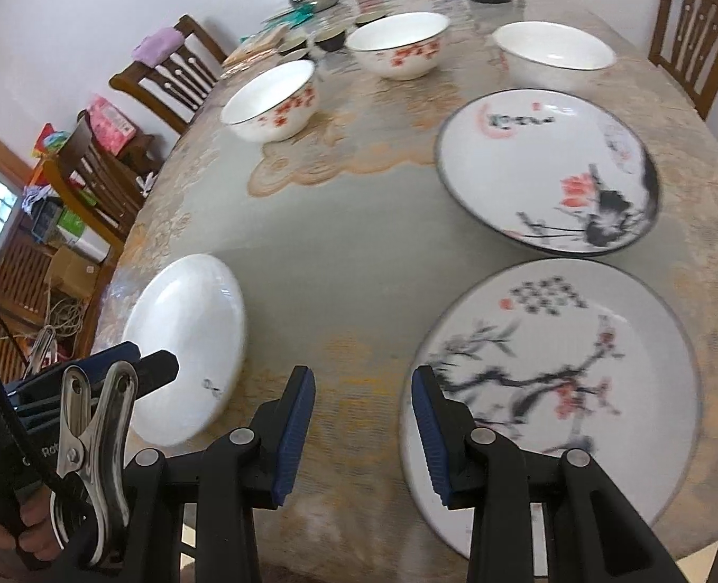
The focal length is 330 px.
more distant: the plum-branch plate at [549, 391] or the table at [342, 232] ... The table
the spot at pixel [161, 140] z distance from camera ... 1444 millimeters
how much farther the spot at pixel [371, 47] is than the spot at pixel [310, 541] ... 160 millimeters
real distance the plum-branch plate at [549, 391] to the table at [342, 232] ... 194 millimeters
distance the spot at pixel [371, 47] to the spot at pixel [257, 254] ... 301 millimeters
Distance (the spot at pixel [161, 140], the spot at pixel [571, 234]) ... 1955 millimeters
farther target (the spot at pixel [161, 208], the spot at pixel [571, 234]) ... The spot at pixel [161, 208]
